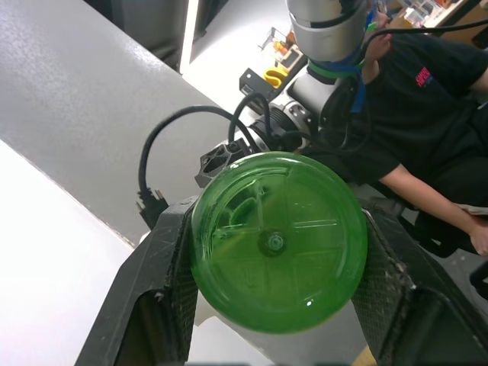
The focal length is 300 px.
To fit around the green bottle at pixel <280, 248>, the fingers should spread 42 mm.
